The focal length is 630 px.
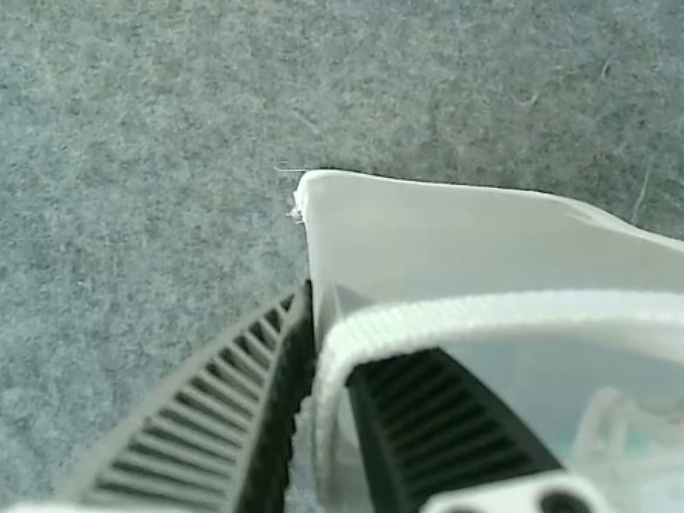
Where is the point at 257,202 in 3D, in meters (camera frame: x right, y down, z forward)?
(-0.041, -0.026, 0.310)

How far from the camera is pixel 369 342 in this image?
0.108m

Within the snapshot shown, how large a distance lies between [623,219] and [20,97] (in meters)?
0.304

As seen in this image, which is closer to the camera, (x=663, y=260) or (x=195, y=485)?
(x=195, y=485)

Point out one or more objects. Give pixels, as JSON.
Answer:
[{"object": "pouch", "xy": [494, 258]}]

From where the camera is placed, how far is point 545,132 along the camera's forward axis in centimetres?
31.8

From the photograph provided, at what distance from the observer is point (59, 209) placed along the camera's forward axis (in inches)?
12.16

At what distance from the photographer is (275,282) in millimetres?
302

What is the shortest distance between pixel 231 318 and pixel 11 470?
11.5 centimetres

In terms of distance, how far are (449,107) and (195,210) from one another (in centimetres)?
13.7

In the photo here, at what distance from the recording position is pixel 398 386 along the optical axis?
0.108 metres

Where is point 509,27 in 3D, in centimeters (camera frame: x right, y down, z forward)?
(8.9, -12.2, 32.8)

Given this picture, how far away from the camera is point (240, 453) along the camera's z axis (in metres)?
0.093

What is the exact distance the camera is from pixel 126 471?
9.0cm

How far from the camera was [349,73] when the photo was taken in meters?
0.322

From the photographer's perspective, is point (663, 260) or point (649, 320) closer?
point (649, 320)

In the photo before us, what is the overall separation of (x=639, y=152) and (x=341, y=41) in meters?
0.165

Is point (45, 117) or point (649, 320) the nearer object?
point (649, 320)
